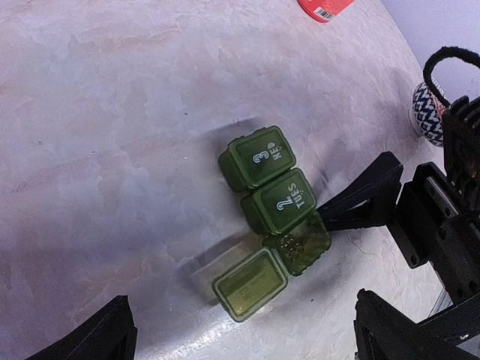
Q: Taking max over x of the image's centre point and the orange bottle at (322, 10), which would be picked, the centre or the object?
A: The object
Q: If I poke the orange bottle at (322, 10) on its left side, will it slide toward the centre of the photo?
A: No
